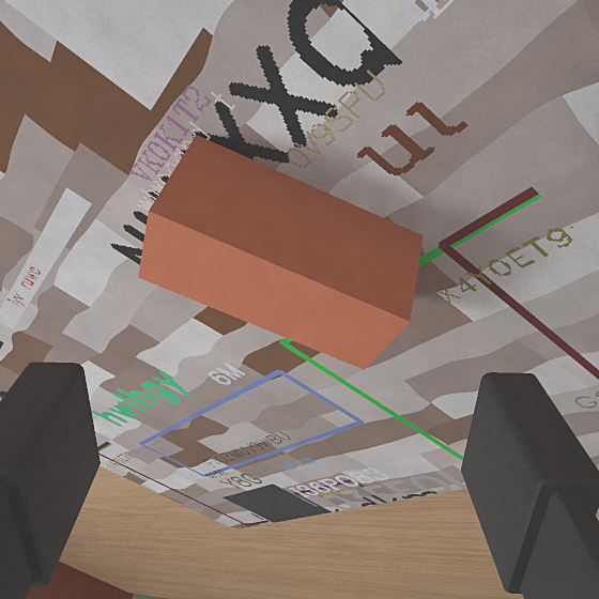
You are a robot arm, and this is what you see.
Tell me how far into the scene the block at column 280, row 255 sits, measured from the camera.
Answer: ~16 cm
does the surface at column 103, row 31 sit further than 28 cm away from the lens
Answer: no
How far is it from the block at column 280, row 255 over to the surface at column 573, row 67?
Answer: ~9 cm
